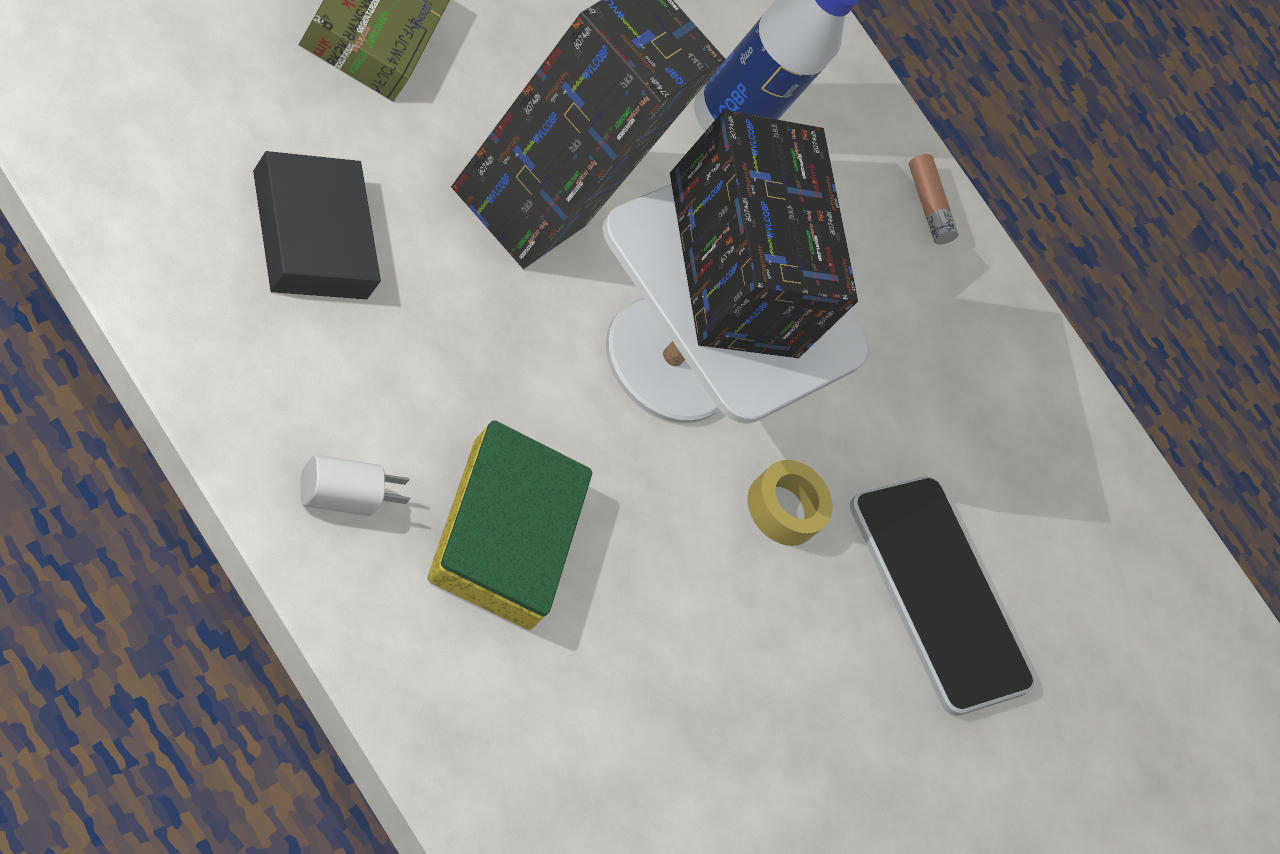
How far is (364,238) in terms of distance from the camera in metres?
1.571

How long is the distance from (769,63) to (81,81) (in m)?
0.453

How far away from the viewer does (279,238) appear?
5.060 ft

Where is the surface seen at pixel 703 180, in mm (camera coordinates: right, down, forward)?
(39, -150, 1567)

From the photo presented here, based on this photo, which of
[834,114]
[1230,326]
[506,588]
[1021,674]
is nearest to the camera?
[506,588]

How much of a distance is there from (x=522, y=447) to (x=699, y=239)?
0.166 m

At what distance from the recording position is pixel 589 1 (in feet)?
5.866

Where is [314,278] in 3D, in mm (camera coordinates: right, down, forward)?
(-195, -89, 1545)

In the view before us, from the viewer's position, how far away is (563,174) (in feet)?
5.188

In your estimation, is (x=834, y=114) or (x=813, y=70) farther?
(x=834, y=114)

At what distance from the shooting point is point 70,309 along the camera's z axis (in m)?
1.505

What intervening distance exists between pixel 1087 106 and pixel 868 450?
149.5 cm

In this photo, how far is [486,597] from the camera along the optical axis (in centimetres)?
150.3

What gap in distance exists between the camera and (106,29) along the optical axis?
1586mm

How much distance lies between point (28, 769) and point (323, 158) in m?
0.743

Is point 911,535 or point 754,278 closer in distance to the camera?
point 754,278

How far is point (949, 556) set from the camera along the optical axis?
169.1 centimetres
